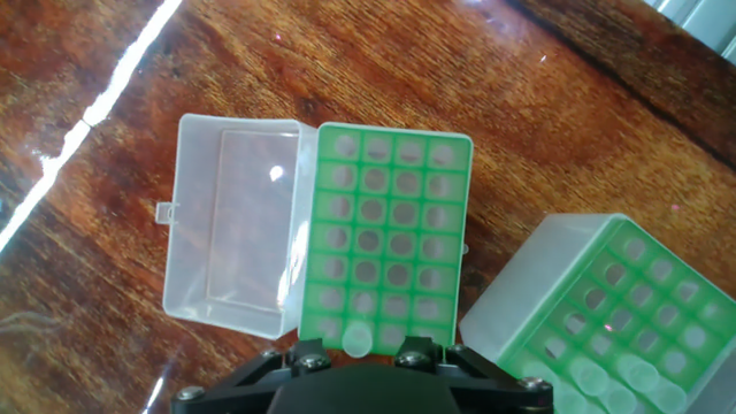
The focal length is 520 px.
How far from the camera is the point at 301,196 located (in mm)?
297

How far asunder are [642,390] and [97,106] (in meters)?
0.43

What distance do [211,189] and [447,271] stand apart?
6.86 inches

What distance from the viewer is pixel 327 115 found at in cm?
41.5

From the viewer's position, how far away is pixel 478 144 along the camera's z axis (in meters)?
0.41

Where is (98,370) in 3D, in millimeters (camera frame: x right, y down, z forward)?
(-224, 138, 429)

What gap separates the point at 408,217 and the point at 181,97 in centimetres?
24.1

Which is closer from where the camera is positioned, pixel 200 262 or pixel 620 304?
pixel 620 304

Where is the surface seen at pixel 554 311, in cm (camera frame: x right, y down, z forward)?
(9.9, 5.8, 28.0)

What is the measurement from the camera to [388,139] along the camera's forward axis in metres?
0.28

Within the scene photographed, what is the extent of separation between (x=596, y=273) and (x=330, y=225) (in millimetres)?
144

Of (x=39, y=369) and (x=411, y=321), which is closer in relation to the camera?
(x=411, y=321)

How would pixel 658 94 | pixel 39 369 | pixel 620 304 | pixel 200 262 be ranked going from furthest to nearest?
pixel 39 369, pixel 658 94, pixel 200 262, pixel 620 304

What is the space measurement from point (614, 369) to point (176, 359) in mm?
326

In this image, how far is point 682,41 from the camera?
0.40 meters

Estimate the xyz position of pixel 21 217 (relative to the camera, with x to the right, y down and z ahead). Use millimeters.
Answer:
(-288, 13, 429)

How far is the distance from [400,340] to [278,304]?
4.39 inches

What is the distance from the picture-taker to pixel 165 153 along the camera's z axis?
42.3 cm

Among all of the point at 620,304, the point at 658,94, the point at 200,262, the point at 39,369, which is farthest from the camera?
the point at 39,369

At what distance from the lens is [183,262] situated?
34.0cm

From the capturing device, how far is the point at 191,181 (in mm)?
338

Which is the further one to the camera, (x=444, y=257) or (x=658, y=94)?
(x=658, y=94)

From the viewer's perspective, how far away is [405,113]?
412 mm
